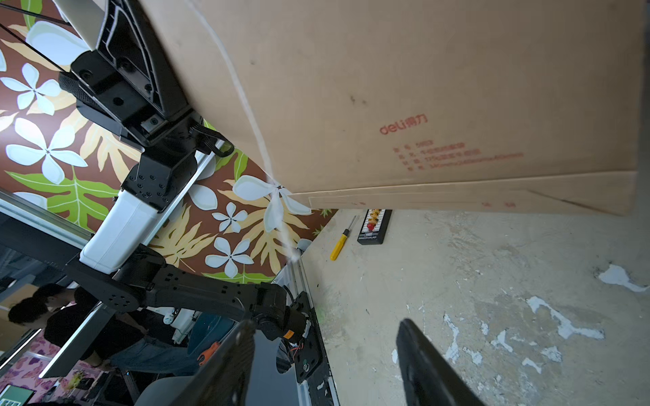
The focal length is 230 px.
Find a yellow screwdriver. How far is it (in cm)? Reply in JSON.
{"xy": [346, 233], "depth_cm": 62.6}
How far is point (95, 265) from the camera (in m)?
0.369
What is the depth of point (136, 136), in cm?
19.7
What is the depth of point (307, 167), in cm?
19.5
